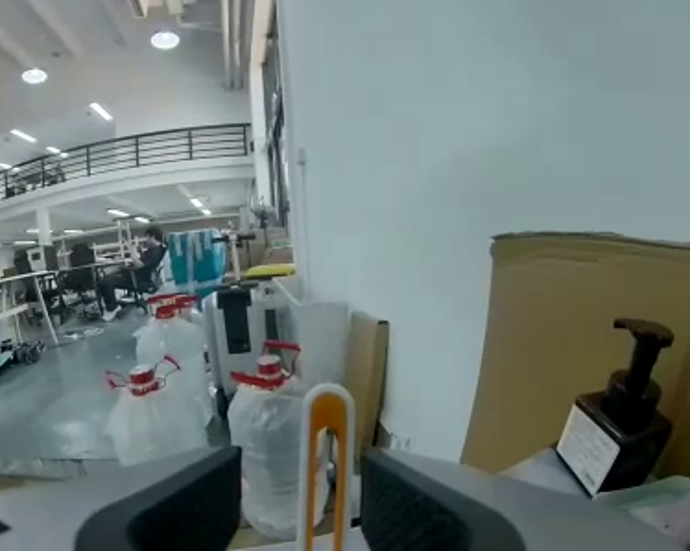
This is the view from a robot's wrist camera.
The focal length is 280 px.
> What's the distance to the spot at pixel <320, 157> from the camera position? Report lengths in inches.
Roughly 47.8 inches.
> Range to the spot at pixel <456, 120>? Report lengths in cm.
44.5 centimetres or so.
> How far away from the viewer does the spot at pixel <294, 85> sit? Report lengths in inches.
61.3 inches or so.
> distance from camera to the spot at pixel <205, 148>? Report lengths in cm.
That's 498.2 centimetres.
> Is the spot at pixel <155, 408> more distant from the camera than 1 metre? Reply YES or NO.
NO
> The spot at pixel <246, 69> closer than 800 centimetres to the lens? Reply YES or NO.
YES
